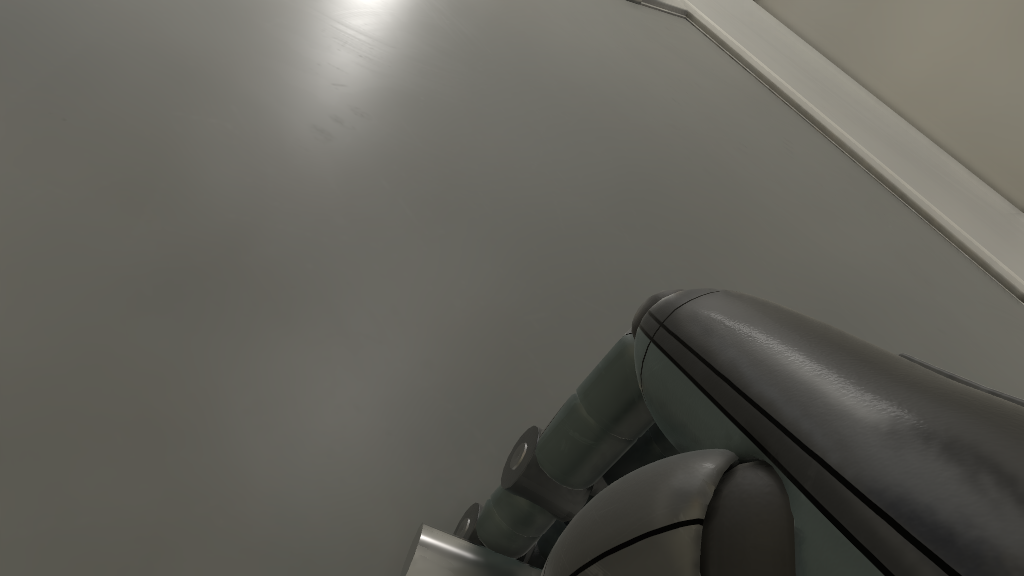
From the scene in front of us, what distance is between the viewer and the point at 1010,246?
1.16m

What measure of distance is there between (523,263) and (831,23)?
1758 millimetres

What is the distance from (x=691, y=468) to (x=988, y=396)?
37 mm

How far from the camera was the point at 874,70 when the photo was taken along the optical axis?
66.82 inches

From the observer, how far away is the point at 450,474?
256 mm

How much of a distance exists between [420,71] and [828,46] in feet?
5.40

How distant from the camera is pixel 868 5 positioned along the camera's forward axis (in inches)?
66.39

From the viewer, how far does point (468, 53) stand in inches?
22.44

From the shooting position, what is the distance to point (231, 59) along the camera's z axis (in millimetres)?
386

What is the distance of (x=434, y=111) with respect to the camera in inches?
18.25

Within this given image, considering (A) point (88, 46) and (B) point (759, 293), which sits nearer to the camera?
(A) point (88, 46)

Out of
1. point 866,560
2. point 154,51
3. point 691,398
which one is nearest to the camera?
point 866,560

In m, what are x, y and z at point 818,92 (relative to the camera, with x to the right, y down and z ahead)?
(0.621, -0.396, 1.316)

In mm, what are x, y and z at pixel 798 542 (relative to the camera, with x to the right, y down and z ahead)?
(33, 29, 74)

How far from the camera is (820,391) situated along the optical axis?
85 millimetres

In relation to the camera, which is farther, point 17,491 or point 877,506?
point 17,491

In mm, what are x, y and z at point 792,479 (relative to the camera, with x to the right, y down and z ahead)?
(34, 23, 79)

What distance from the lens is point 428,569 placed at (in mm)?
162

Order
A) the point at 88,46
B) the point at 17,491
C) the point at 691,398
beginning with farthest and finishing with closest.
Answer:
the point at 88,46
the point at 17,491
the point at 691,398

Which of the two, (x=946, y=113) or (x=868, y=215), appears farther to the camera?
(x=946, y=113)

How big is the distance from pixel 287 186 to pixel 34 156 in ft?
0.34

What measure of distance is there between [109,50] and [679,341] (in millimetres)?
351

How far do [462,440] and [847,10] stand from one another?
6.198 feet
